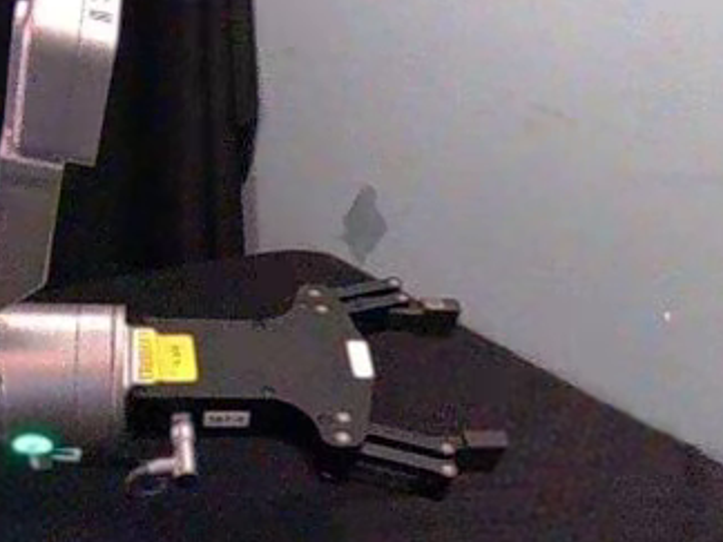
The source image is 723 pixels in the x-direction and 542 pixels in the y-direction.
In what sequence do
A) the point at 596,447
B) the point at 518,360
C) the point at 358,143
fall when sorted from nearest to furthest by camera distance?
the point at 596,447, the point at 518,360, the point at 358,143

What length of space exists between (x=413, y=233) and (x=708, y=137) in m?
0.295

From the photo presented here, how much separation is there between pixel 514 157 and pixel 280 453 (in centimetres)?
28.9

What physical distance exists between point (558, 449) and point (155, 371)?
311 millimetres

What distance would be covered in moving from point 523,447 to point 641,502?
0.083 m

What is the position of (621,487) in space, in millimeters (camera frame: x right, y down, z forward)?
(154, 128, 515)

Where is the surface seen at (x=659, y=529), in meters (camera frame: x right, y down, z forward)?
(0.164, 0.143, 0.479)

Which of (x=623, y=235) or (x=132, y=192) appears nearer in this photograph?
(x=623, y=235)

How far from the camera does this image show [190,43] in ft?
2.985

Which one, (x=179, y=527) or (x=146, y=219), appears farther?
(x=146, y=219)

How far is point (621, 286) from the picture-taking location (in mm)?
603

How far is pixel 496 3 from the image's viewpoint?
25.97 inches

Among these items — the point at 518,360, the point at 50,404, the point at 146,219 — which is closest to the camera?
the point at 50,404

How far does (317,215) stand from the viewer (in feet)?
2.963

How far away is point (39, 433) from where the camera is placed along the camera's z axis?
0.317m

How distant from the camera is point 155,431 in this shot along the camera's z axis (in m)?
0.336

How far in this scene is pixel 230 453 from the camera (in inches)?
20.57

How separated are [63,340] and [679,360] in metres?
0.404

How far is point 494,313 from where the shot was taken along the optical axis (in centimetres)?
71.0

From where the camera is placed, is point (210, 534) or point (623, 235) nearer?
point (210, 534)

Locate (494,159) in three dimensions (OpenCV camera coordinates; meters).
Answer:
(0.100, -0.083, 0.686)

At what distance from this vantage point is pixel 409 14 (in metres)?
0.740

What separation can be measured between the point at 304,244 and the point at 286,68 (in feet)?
0.584
